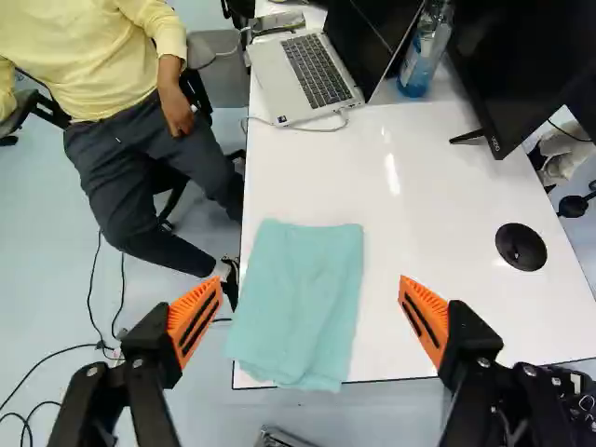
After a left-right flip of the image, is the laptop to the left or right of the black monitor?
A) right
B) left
A
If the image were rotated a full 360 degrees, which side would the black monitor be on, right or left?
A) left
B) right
B
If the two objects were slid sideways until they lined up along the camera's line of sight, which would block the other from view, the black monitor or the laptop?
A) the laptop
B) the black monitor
B
